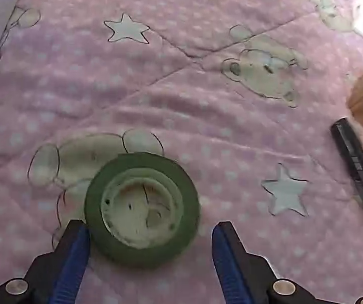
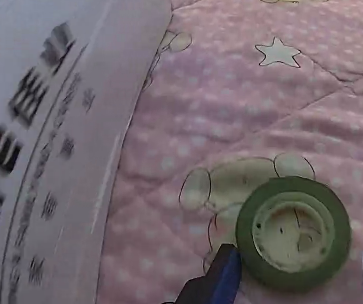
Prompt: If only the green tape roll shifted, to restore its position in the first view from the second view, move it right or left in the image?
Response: Left

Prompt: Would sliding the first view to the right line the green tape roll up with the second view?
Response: Yes

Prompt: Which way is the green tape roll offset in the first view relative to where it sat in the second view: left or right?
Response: Left

